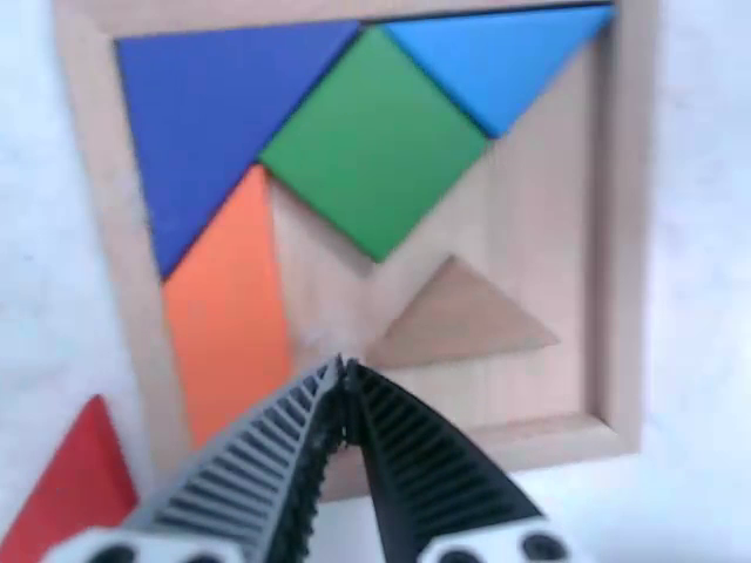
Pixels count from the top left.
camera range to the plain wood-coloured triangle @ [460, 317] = 136 millimeters.
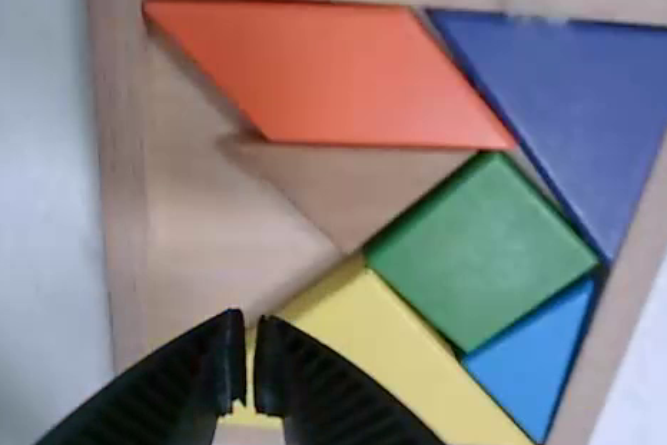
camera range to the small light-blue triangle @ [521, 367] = 180 millimeters.
